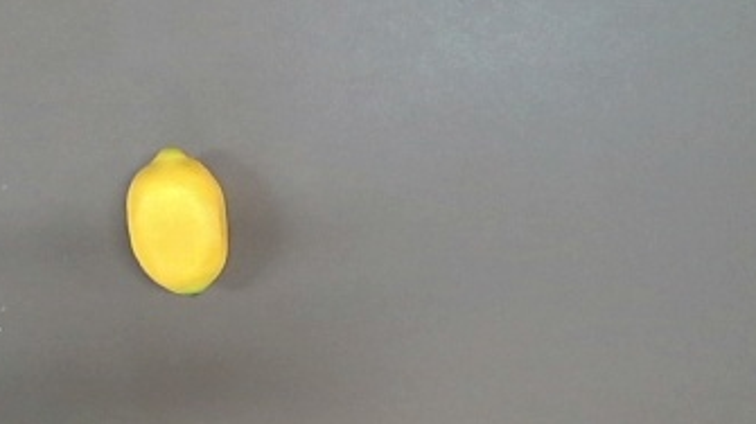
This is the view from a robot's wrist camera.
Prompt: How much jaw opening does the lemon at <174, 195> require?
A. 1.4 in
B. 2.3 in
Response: B

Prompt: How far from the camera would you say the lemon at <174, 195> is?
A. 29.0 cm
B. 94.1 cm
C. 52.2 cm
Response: C

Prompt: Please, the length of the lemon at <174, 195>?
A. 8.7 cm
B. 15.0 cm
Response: A

